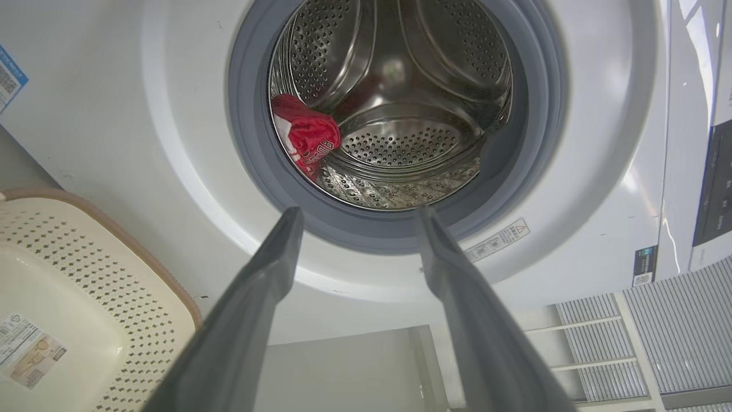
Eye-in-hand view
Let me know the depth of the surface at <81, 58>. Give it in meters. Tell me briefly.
0.274 meters.
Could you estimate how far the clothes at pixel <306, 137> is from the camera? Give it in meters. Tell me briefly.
0.426 meters.
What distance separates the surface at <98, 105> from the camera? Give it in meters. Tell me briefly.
Estimated at 0.301 meters.
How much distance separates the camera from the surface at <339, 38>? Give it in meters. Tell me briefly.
Approximately 0.596 meters.
